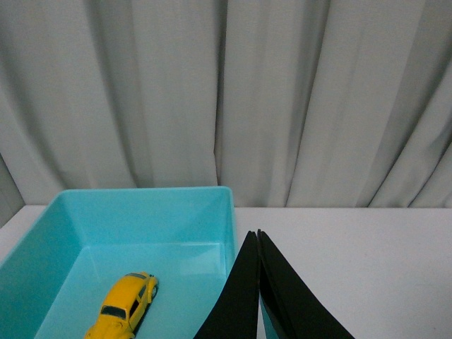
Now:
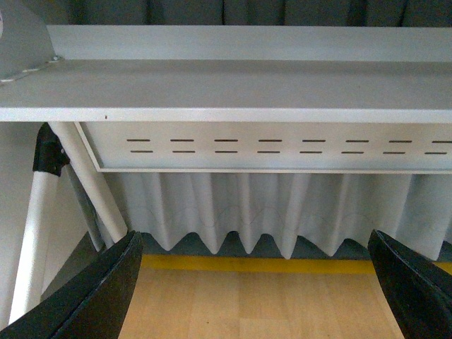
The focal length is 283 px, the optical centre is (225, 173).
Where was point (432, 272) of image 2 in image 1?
on the gripper
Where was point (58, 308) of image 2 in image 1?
on the gripper
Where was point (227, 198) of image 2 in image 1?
hidden
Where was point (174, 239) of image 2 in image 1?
hidden
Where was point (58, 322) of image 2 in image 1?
on the gripper
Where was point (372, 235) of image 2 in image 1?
on the gripper
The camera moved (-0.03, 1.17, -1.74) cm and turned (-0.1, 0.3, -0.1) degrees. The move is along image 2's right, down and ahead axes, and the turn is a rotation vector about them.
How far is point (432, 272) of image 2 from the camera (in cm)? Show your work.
Same point in image 1: it moves with the camera, so can't triangulate
Estimated depth ≈ 7.5 cm
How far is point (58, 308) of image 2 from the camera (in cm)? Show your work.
Same point in image 1: it moves with the camera, so can't triangulate
Estimated depth ≈ 6.5 cm
